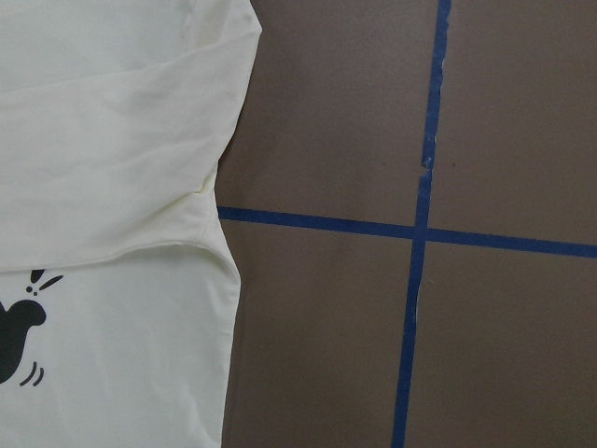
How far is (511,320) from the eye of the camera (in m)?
0.34

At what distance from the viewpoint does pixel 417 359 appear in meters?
0.34

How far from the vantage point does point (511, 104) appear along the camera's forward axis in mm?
344

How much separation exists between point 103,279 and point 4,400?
12.2 cm

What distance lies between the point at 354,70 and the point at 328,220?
12.2 cm

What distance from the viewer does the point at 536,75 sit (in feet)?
1.13

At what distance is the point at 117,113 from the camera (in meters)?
0.34

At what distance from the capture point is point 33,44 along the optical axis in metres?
0.35

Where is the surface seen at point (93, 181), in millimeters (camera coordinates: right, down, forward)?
(-162, -32, 339)

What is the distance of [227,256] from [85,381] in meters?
0.15

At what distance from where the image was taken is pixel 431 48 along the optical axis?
1.132ft

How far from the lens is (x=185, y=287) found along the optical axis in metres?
0.34

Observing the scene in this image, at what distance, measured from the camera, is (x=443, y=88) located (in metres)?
0.34

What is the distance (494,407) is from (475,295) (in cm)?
8.9

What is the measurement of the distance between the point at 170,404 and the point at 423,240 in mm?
234

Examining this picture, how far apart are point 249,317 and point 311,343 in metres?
0.05

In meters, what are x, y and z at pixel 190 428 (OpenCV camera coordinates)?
(-0.084, 0.159, 0.332)

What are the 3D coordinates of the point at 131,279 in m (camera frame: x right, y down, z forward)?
(-0.131, 0.044, 0.335)
